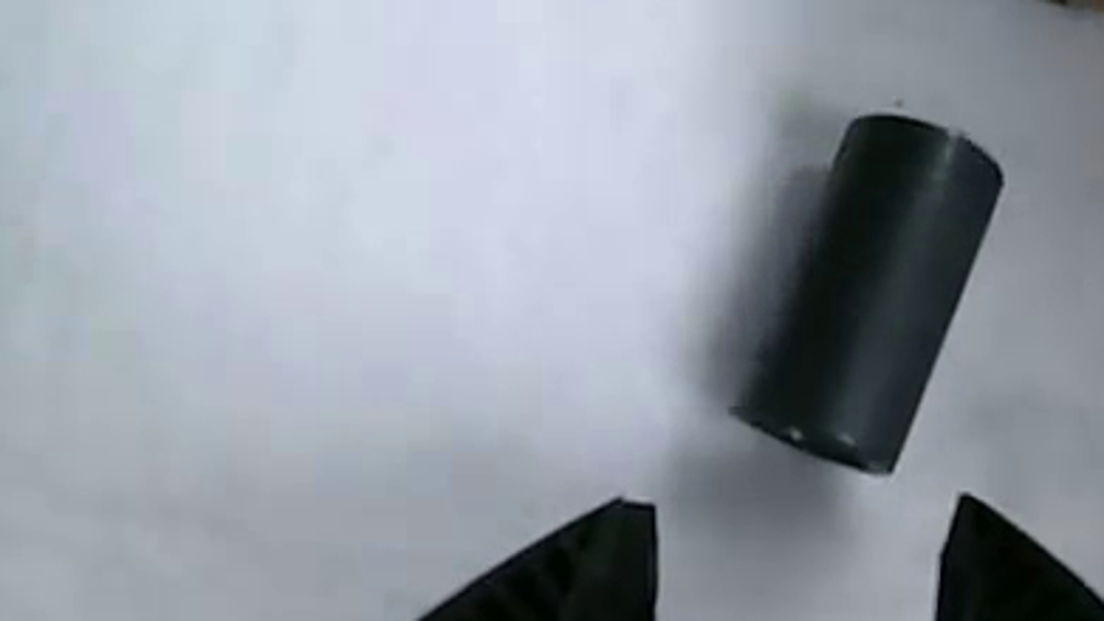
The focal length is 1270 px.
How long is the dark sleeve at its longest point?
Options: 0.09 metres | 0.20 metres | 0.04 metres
0.04 metres
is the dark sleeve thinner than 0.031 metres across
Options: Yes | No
Yes
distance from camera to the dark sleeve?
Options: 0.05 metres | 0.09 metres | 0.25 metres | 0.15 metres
0.15 metres
